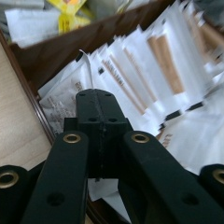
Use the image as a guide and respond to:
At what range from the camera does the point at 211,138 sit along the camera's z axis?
0.109 meters

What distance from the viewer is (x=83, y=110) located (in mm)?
96

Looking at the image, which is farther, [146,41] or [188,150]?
[146,41]

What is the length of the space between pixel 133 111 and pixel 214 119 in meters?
0.041

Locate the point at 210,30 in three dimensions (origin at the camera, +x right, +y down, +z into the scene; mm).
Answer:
(61, -52, 139)

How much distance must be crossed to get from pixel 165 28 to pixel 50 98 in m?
0.092

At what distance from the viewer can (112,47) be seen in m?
0.139

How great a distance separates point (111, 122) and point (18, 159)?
84mm

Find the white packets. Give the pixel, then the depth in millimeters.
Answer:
(142, 79), 129 millimeters

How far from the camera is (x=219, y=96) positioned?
0.118 metres

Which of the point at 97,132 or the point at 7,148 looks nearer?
the point at 97,132

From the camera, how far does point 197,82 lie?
123 millimetres

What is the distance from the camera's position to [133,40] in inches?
5.51

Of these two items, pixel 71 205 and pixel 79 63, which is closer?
pixel 71 205

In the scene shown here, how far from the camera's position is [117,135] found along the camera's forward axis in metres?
0.089

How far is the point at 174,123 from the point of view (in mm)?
118

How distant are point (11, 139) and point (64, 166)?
0.095 m

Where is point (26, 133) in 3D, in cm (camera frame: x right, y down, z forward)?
(-6.3, 1.6, 14.2)
